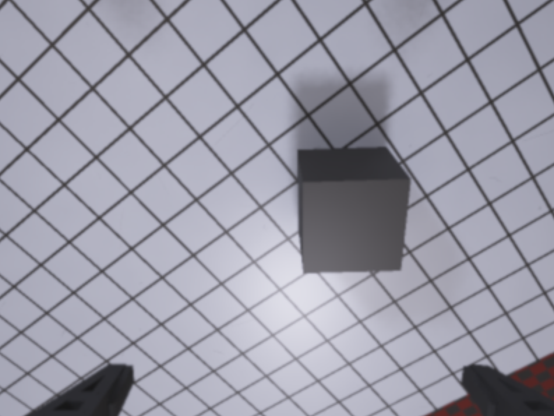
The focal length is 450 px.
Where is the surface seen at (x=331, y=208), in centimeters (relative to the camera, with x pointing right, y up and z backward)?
(1.9, 0.0, -15.9)

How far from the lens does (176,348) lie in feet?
0.767

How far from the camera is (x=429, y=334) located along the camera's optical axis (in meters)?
0.231

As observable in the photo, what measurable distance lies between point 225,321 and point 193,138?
95 millimetres

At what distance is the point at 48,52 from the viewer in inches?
6.77

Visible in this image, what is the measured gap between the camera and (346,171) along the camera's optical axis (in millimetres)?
164

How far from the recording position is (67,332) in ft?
0.751

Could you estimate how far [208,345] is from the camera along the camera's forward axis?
0.233 m

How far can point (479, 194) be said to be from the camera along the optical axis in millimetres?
198

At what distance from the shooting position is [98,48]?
0.563ft

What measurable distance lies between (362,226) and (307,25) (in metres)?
0.077

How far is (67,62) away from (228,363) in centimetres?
16.3

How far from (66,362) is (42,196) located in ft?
0.318

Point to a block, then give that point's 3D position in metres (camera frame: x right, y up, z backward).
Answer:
[350,210], at (0.026, -0.001, -0.160)

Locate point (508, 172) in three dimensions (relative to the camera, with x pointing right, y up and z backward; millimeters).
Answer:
(99, 15, -194)
